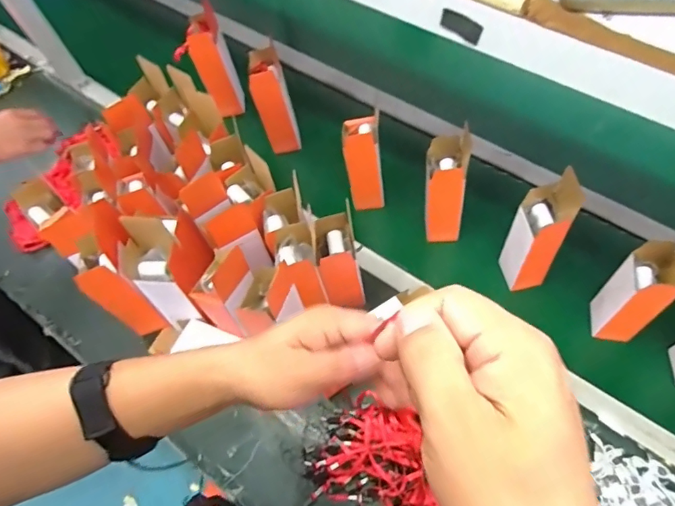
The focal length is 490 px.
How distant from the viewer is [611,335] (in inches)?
28.86

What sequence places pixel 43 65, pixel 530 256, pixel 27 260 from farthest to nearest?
pixel 43 65
pixel 27 260
pixel 530 256

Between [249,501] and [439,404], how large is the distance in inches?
24.55

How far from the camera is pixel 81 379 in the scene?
372 mm

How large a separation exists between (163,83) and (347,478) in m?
0.713

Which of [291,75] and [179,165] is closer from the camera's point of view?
[179,165]

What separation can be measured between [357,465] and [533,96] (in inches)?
34.39

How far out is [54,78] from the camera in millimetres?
1327

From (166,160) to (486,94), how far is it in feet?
2.439

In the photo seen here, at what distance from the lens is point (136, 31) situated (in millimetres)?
1579

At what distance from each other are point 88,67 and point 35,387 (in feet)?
5.059

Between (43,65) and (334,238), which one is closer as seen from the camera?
(334,238)

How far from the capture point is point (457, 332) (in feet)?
0.680

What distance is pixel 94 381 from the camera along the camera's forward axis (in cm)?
37.1

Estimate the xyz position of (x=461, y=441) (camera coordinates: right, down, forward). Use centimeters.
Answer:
(4.6, 7.0, 17.7)

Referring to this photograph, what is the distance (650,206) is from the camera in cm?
103.4

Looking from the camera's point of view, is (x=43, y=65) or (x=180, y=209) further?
(x=43, y=65)

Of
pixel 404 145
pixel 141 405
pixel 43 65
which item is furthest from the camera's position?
pixel 43 65

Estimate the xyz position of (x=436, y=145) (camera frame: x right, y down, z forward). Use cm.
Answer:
(16.2, -17.5, 78.6)

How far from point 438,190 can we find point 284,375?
0.489m

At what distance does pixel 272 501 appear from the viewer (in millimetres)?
700

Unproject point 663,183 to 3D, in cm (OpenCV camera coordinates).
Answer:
(70.4, -14.9, 99.5)

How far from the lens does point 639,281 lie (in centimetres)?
62.2
